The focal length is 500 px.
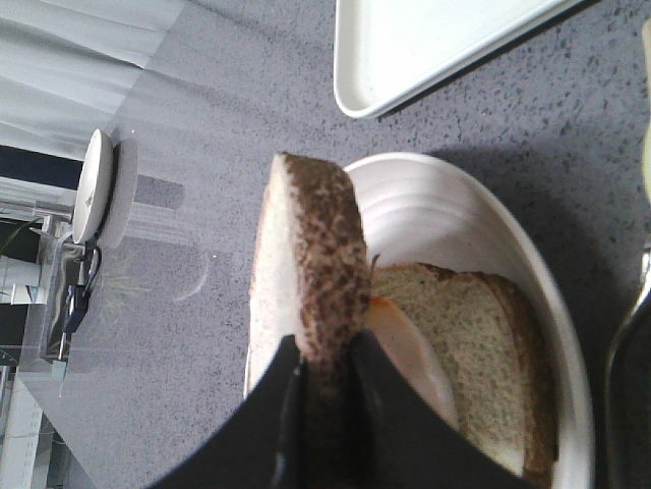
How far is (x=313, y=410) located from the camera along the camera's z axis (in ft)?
0.336

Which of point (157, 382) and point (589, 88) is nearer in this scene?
point (589, 88)

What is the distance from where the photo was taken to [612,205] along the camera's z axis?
0.156 metres

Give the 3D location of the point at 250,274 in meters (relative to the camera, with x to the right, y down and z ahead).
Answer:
(-0.051, 0.029, 0.354)

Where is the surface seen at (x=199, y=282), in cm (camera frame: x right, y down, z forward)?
(-10.6, 4.3, 43.6)

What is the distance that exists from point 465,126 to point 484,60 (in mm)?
28

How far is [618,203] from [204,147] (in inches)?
15.81

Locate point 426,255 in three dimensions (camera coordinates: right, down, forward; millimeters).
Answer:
(45, 10, 214)

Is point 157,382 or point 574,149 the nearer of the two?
point 574,149

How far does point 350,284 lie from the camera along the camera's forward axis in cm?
10.9

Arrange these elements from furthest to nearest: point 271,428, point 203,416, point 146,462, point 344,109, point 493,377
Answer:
point 146,462 → point 203,416 → point 344,109 → point 493,377 → point 271,428

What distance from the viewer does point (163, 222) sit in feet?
1.862

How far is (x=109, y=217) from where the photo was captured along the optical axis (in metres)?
0.848

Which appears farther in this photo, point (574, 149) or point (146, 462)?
point (146, 462)

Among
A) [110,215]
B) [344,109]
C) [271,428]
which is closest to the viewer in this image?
[271,428]

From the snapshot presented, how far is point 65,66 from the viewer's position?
0.845 metres

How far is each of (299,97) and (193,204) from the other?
0.636 ft

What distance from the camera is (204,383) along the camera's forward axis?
38.5cm

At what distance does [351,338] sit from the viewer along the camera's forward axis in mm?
103

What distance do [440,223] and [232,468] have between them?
0.159 meters

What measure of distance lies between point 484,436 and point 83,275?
36.49 inches

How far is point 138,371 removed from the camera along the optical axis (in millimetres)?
538

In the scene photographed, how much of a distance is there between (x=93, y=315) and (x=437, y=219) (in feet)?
2.430
